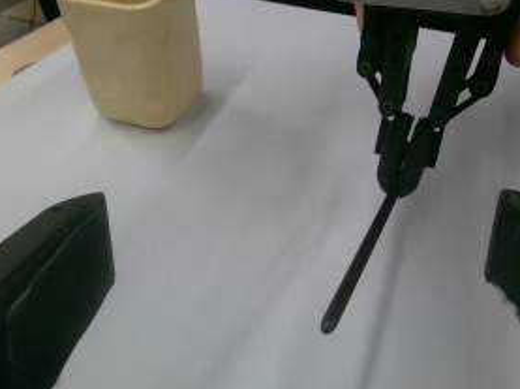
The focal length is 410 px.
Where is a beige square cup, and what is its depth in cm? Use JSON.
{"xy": [134, 21], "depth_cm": 27.9}
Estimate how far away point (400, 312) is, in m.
0.237
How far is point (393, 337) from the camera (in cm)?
22.6
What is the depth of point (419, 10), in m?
0.129
